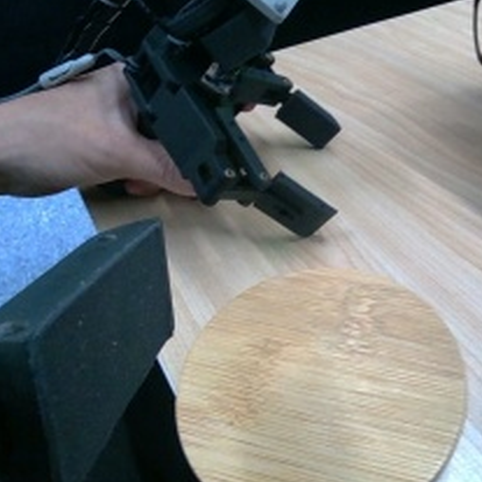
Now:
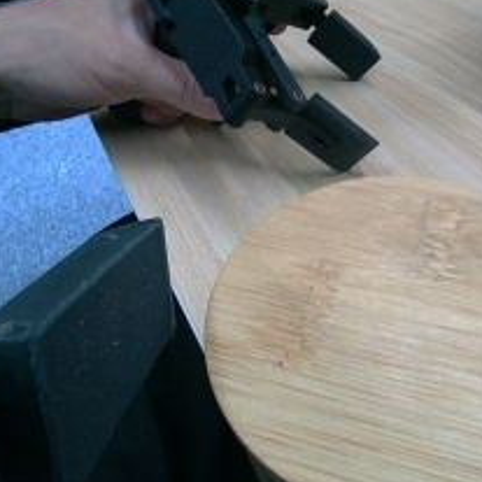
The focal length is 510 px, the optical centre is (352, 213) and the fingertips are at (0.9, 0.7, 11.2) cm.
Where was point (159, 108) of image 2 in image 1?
[142, 183]
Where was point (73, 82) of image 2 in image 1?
[66, 167]
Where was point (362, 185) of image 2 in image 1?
[300, 276]
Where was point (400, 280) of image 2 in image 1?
[324, 355]
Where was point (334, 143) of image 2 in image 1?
[296, 214]
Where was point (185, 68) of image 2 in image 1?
[164, 152]
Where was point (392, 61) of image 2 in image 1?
[352, 129]
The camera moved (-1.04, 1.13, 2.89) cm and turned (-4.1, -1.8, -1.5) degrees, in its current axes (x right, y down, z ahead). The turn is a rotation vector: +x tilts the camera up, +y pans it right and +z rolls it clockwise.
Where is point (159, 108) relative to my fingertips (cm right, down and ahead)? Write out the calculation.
In image 1: (142, 183)
Lens distortion: small
Without the rotation = (142, 183) rotated by (4.1, 1.8, 1.5) degrees = (160, 141)
Parallax in y = 141 - 108 = 33 px
Pixels from centre = 141 - 213 = -72 px
Depth = (focal length * move down - pixels from centre * move ahead) / parallax = (510 * 1.13 - (-72) * 2.89) / 33 = (576.3 - (-208.08)) / 33 = 784.38 / 33 = 23.8 cm
Right of the camera = (x - centre x) * depth / focal length = (159 - 352) * 23.8 / 510 = -9.0 cm
Down from the camera = (y - centre y) * depth / focal length = (108 - 213) * 23.8 / 510 = -4.9 cm
Offset = (right, down, depth) - fingertips = (-9.0, -4.9, 23.8) - (0.9, 0.7, 11.2) = (-9.9, -5.6, 12.6) cm
Is that point where the fingertips would close? no
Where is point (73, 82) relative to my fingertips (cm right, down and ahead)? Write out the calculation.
In image 1: (66, 167)
Lens distortion: small
Without the rotation = (66, 167) rotated by (4.1, 1.8, 1.5) degrees = (86, 124)
Parallax in y = 124 - 82 = 42 px
Pixels from centre = 124 - 213 = -89 px
Depth = (focal length * move down - pixels from centre * move ahead) / parallax = (510 * 1.13 - (-89) * 2.89) / 42 = (576.3 - (-257.21)) / 42 = 833.51 / 42 = 19.8 cm
Right of the camera ~ -11.0 cm
Down from the camera ~ -5.1 cm
Offset = (right, down, depth) - fingertips = (-11.0, -5.1, 19.8) - (0.9, 0.7, 11.2) = (-11.9, -5.8, 8.6) cm
Is that point where the fingertips would close? no
